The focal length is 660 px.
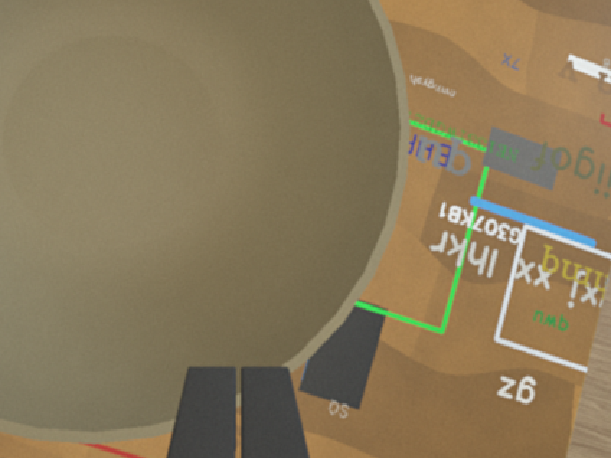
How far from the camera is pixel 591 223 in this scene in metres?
0.261

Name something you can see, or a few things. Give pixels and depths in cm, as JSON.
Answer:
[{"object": "bowl", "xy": [84, 127], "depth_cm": 21.3}]

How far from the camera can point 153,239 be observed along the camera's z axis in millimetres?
217

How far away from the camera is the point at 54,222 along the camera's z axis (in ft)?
0.687

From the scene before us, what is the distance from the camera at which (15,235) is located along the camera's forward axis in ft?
0.674

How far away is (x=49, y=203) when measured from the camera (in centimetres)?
20.9

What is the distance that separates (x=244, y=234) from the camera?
0.219 m

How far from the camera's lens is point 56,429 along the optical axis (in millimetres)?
168

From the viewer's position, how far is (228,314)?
20.5 centimetres
